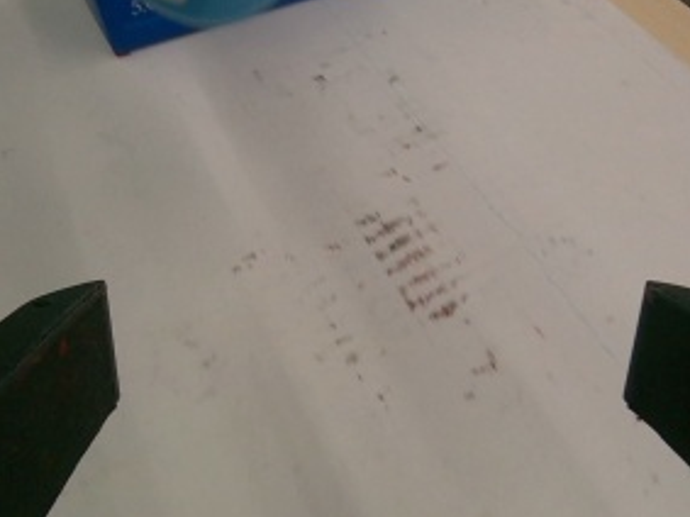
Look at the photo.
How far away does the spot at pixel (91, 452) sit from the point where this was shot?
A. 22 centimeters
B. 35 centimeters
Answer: A. 22 centimeters
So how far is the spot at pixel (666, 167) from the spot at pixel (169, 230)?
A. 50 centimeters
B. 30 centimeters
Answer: B. 30 centimeters
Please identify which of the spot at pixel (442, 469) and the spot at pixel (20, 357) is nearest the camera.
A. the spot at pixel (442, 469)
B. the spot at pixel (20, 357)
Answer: B. the spot at pixel (20, 357)
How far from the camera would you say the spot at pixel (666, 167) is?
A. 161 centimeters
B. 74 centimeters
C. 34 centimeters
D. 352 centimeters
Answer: C. 34 centimeters
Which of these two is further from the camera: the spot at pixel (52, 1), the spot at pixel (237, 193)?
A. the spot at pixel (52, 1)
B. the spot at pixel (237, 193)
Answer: A. the spot at pixel (52, 1)
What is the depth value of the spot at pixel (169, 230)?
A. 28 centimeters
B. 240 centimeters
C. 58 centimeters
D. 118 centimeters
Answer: A. 28 centimeters
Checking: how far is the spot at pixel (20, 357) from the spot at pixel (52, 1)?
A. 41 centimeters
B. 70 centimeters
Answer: A. 41 centimeters
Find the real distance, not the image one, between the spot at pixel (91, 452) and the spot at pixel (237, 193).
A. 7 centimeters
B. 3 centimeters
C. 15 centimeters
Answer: C. 15 centimeters
